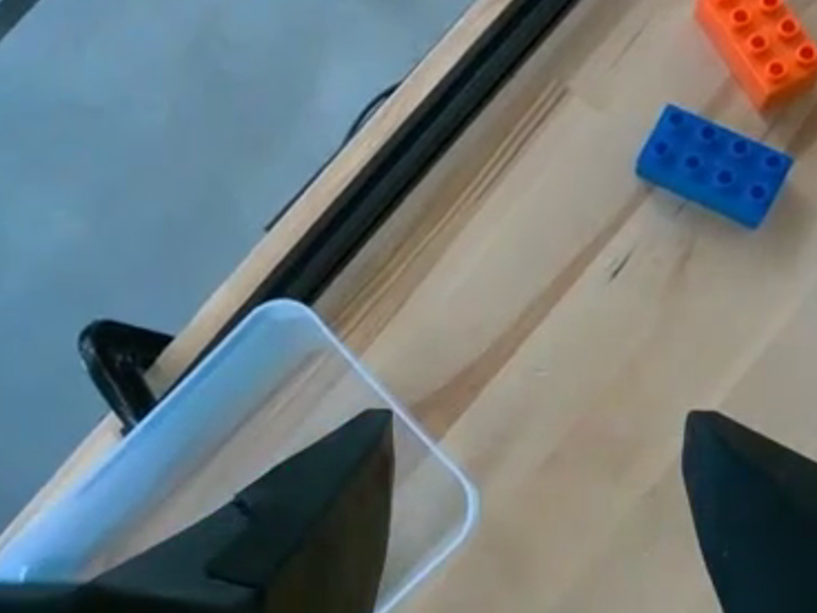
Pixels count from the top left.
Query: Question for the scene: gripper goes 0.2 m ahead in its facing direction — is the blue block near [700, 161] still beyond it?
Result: Yes
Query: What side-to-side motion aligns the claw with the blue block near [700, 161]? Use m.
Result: Right 0.088 m
